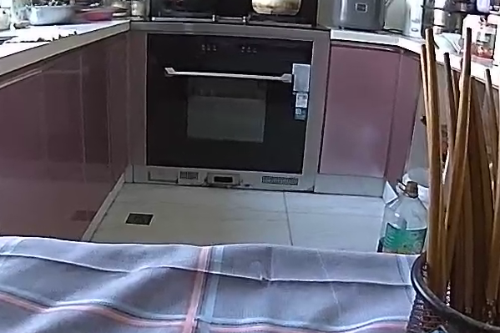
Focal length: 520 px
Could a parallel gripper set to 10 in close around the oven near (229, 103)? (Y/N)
N
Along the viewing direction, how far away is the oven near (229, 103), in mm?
About 2335 mm
